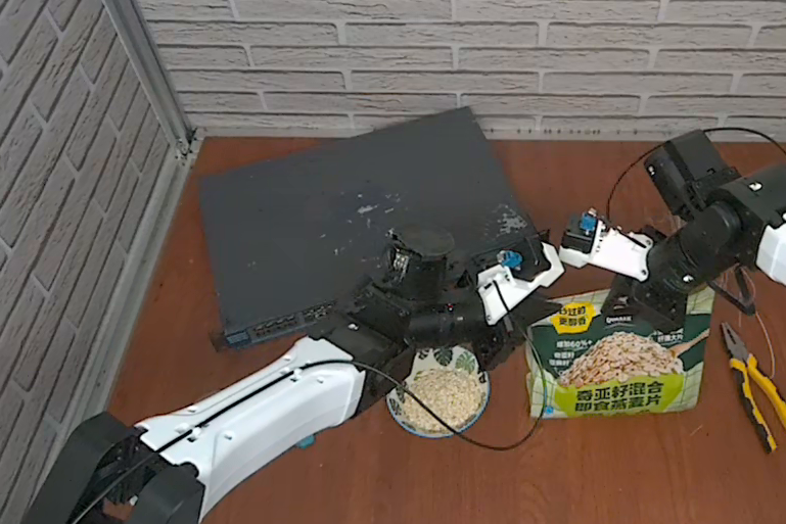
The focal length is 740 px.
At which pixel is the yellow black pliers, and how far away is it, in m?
(746, 368), 0.954 m
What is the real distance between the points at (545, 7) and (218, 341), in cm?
64.8
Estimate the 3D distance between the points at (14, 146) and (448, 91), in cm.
60.4
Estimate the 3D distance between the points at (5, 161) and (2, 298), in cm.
15.2
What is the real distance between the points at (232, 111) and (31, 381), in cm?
52.6
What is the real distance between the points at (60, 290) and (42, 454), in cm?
20.1
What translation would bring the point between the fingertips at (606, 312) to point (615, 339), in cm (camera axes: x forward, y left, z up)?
2.5, -1.4, -3.5
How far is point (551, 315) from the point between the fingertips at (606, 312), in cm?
6.5
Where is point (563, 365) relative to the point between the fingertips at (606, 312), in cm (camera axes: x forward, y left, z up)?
1.5, 4.7, -6.2
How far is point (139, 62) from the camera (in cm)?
111.7
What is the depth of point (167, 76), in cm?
116.4
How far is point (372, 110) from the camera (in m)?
1.235
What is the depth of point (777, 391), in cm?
93.4
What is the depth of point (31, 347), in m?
0.878
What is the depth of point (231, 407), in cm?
51.6
